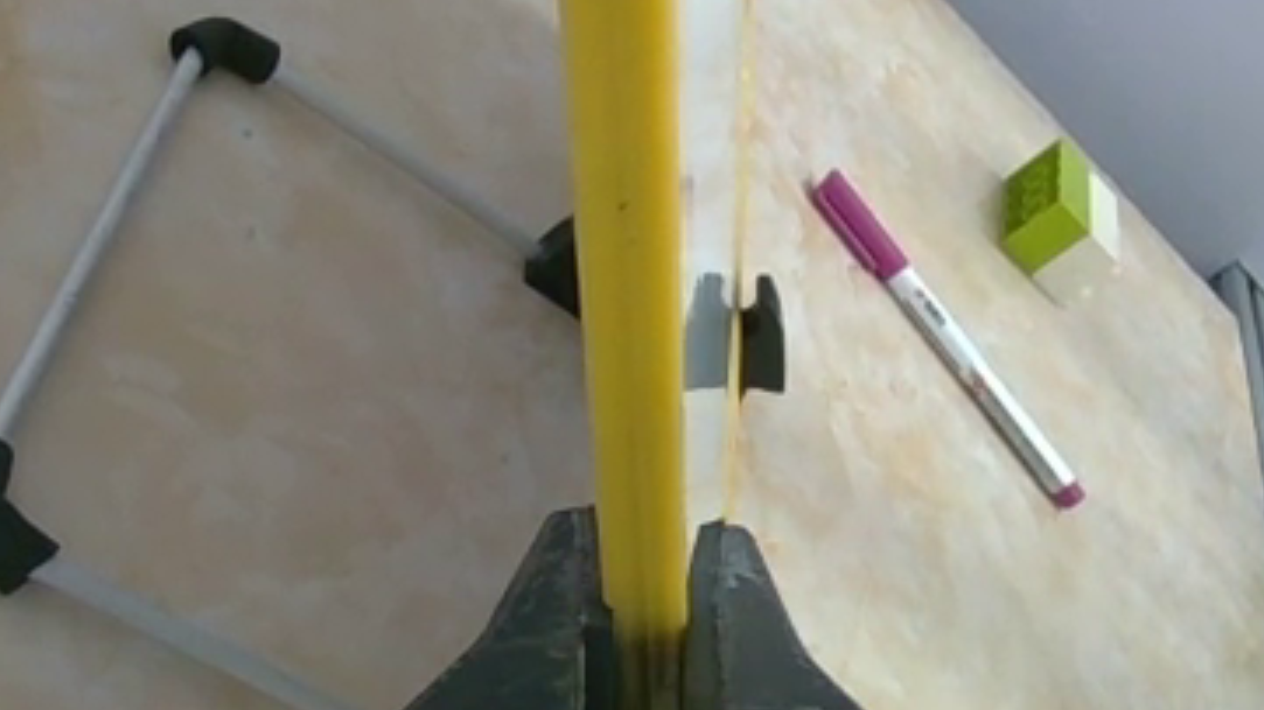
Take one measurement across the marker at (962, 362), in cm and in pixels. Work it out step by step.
Real span ≈ 14.4 cm
Edges: (820, 179), (1073, 504)
Span in the image = √((1073 − 820)² + (504 − 179)²) = 412 px
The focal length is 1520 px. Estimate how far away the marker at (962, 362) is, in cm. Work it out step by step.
Distance = focal length × real span / span in the image = 1520 × 14.4 / 412 = 53.1 cm
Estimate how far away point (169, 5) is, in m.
0.34
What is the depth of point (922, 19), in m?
0.74
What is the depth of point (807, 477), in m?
0.42
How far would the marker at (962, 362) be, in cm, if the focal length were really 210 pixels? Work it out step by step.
Distance = focal length × real span / span in the image = 210 × 14.4 / 412 = 7.3 cm
